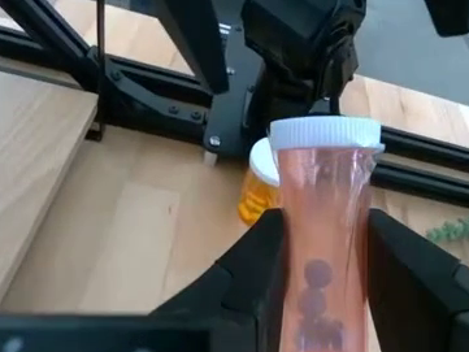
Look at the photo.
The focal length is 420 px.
If the hand keeps moving straight where it points, how far until the fingertips are level with the orange medicine bottle at (261,182)? Round it.
19 centimetres.

aligned with the orange medicine bottle at (261,182) within 4.1 centimetres? Reply YES or NO.
NO.

